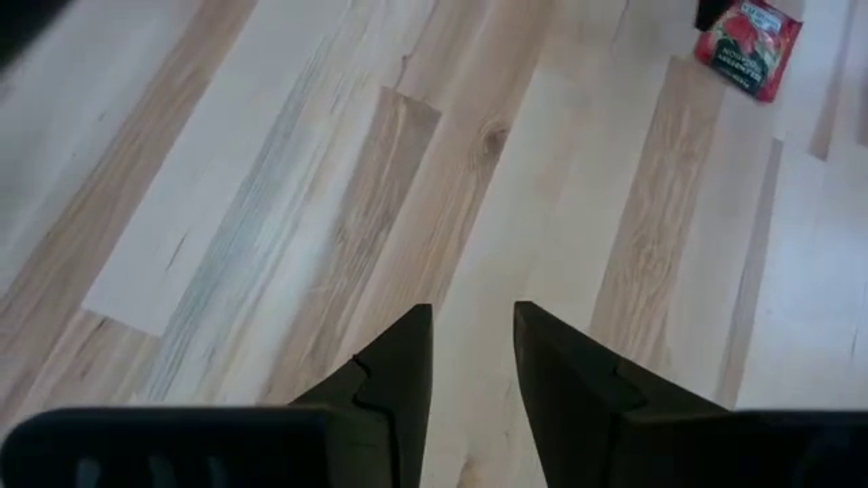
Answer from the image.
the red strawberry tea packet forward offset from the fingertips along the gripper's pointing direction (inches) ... 9.6
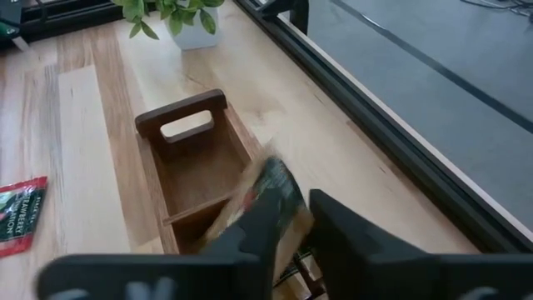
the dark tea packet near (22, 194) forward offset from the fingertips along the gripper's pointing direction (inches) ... 4.2
